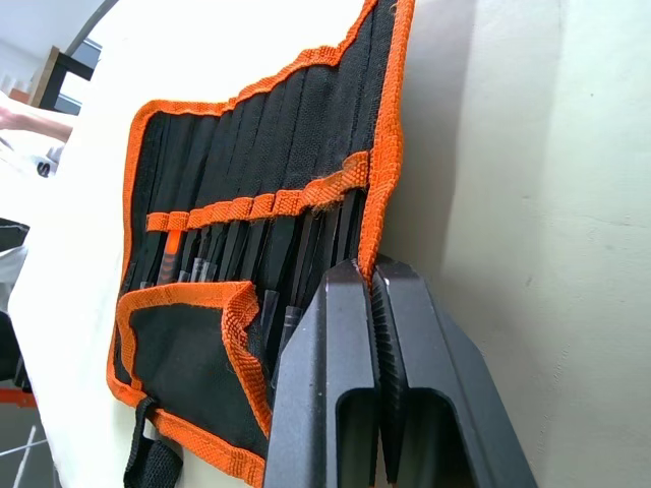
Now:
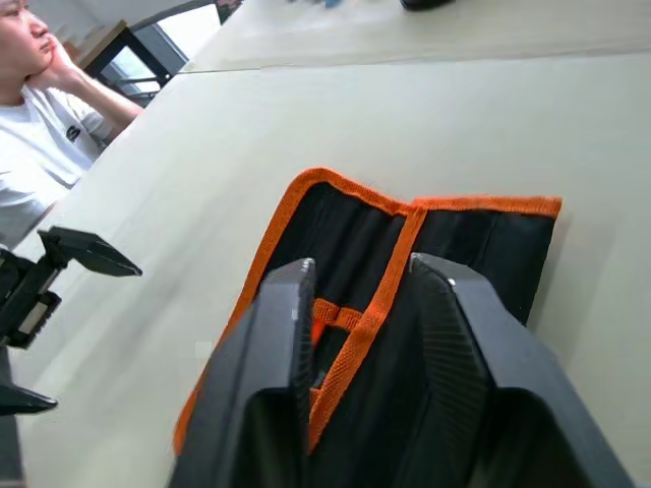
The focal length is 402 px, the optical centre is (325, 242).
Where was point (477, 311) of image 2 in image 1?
on the gripper
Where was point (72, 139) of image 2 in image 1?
[45, 175]
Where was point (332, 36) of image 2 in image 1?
out of view
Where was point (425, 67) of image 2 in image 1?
out of view
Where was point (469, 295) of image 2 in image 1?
on the gripper
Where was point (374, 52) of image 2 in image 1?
out of view
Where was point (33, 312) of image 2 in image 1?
out of view
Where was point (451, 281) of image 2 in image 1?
on the gripper
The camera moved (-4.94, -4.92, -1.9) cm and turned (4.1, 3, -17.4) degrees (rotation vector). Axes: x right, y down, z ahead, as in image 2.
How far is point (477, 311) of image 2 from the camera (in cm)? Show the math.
Match in image 1: it moves with the camera, so can't triangulate
Depth ≈ 6.9 cm
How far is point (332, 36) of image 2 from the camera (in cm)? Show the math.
Match in image 1: out of view, so can't triangulate
Depth ≈ 36.3 cm
